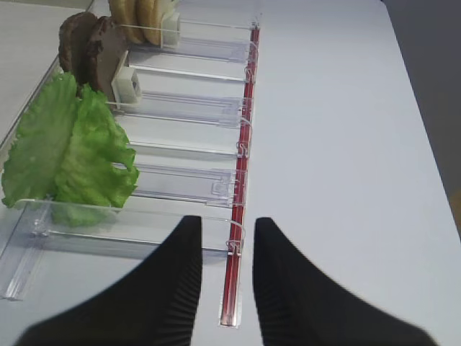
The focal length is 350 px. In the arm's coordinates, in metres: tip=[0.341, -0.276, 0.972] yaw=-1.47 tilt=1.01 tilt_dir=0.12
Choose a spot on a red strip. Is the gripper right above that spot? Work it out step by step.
Red strip: at (231, 285)
Where the gripper would land: (237, 333)
Error right in the image ≈ -0.004 m
Error up in the image ≈ 0.036 m
Image right, in the arm's axes = (cos(yaw), sin(yaw)) = (cos(-1.47), sin(-1.47)) = (0.101, -0.995)
Image up, in the arm's axes = (-sin(yaw), cos(yaw)) = (0.995, 0.101)
Move = error right * image right + error up * image up = -0.004 * (0.101, -0.995) + 0.036 * (0.995, 0.101) = (0.035, 0.008) m
New position = tip + move = (0.341, -0.276) + (0.035, 0.008) = (0.376, -0.268) m
Distance to move = sqrt(0.035^2 + 0.008^2) = 0.036 m
Lined up (within 0.02 m)? 0.036 >= 0.02, so no
